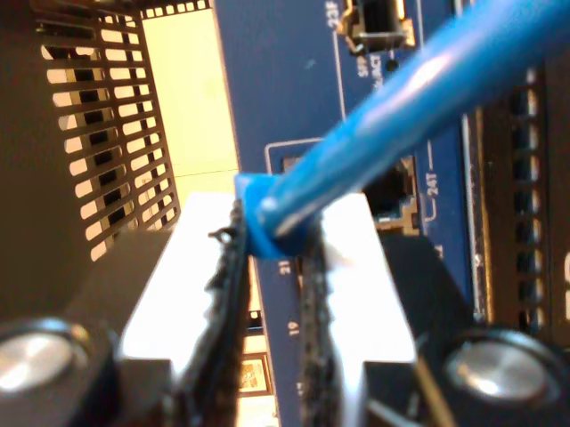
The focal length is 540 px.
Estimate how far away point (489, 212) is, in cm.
9.6
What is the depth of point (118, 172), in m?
0.41
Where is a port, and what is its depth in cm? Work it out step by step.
Location: (370, 26)
Edge pixels: (337, 27), (405, 27)
Size in the image = 405 - 337 = 68 px
Real size ≈ 1.2 cm
Depth = focal length × real size / size in the image = 540 × 1.2 / 68 = 9.5 cm
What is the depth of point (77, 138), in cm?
35.0
